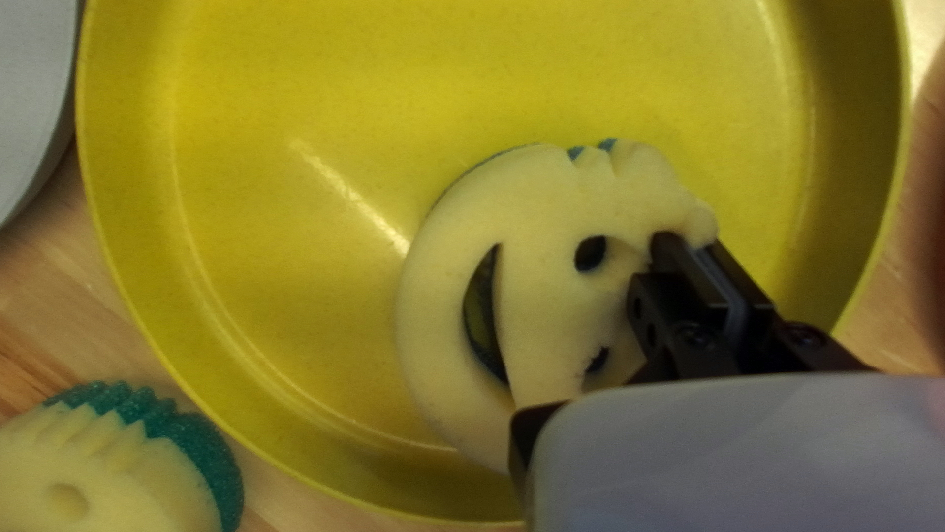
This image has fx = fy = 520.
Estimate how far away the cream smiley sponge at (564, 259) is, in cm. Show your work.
Physical size ≈ 10.8 cm
Endpoints: (412, 393), (671, 166)
Size in pixels = √((671 - 412)² + (393 - 166)²) = 344 px
Depth = focal length × physical size / size in pixels = 520 × 10.8 / 344 = 16.3 cm
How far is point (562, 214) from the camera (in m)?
0.15
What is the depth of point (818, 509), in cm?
6.1
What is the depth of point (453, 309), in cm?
16.6
